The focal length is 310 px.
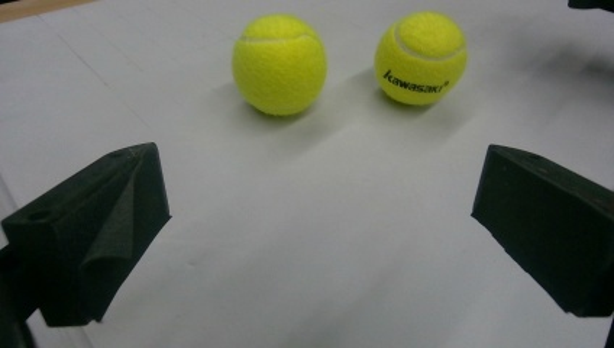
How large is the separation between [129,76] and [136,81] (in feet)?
0.037

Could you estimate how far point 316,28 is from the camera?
331 millimetres

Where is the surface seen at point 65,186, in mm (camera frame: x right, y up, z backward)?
(-48, -3, -63)

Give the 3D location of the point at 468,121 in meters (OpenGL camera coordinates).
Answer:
(0.129, 0.041, -0.247)

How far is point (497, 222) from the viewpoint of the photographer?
0.271ft

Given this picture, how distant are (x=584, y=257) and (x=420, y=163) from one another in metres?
0.156

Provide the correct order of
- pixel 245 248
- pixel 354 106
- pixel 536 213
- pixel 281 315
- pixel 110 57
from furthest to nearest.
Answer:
pixel 110 57
pixel 354 106
pixel 245 248
pixel 281 315
pixel 536 213

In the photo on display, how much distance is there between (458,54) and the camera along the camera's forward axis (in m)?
0.212

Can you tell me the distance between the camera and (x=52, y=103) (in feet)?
0.755

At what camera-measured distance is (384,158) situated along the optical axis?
0.215m

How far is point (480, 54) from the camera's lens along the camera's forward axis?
1.045ft

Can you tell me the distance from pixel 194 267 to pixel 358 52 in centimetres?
24.5

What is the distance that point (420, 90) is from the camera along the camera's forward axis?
0.721ft

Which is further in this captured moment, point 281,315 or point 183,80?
point 183,80

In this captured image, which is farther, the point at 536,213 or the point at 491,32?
the point at 491,32

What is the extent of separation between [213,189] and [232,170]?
18 mm

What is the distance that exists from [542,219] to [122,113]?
25.1 centimetres

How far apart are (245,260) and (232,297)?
0.77 inches

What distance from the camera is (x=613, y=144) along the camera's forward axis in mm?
239

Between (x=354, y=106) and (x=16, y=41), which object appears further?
(x=16, y=41)

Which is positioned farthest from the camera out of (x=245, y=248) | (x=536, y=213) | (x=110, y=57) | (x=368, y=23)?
(x=368, y=23)

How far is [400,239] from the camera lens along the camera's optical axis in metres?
0.174

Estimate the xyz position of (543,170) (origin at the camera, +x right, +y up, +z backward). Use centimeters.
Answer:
(5.5, 0.1, -7.2)
